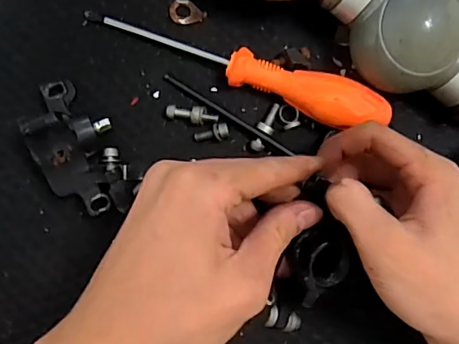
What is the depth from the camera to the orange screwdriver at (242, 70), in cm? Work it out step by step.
Edges: (90, 12), (366, 121)
Physical span parallel to the image plane: about 18.7 cm
Span in pixels = sqrt((366 - 90)^2 + (121 - 12)^2) = 297 px
Focal length: about 490 px
Distance = focal length * physical span / span in pixels = 490 * 18.7 / 297 = 30.9 cm
